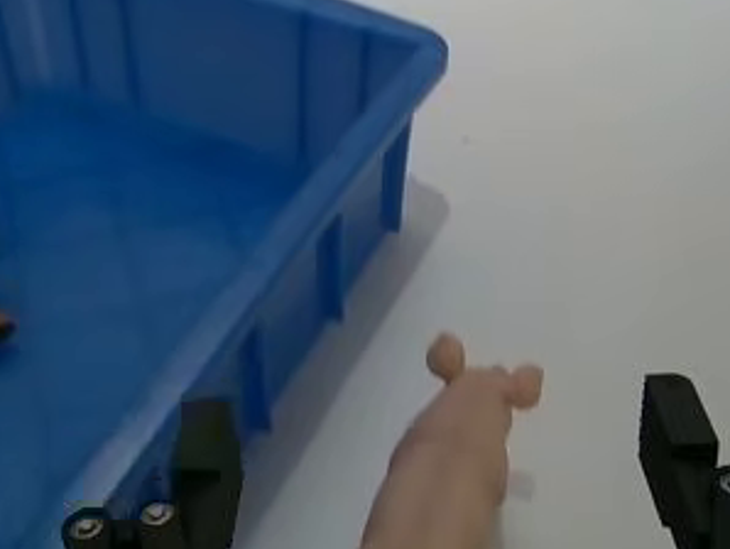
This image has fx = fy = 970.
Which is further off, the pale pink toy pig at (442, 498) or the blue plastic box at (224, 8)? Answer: blue plastic box
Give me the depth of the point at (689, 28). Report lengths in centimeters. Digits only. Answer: 45.7
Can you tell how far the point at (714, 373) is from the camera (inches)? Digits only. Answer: 12.4
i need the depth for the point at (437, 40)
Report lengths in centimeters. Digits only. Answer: 31.1
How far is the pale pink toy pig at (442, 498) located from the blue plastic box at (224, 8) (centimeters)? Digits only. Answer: 19.4
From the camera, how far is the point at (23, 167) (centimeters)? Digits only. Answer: 36.2
